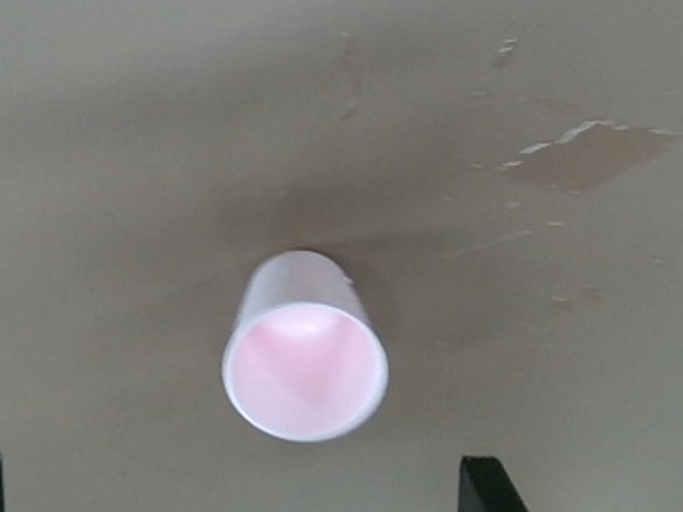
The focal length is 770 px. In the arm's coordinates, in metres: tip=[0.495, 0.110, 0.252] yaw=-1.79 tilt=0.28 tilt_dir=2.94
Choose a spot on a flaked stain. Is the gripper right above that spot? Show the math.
Flaked stain: at (594, 154)
Going straight down, the gripper lands at: (258, 122)
Offset right in the image ≈ 0.181 m
Offset up in the image ≈ -0.023 m
Image right, in the arm's axes = (cos(yaw), sin(yaw)) = (cos(-1.79), sin(-1.79)) = (-0.217, -0.976)
Image up, in the arm's axes = (-sin(yaw), cos(yaw)) = (0.976, -0.217)
Move = offset right * image right + offset up * image up = 0.181 * (-0.217, -0.976) + (-0.023) * (0.976, -0.217) = (-0.062, -0.172) m
Target = tip + move = (0.495, 0.110) + (-0.062, -0.172) = (0.433, -0.062) m
Distance to move = sqrt((-0.062)^2 + (-0.172)^2) = 0.183 m
Lined up (within 0.02 m)? 0.183 >= 0.02, so no
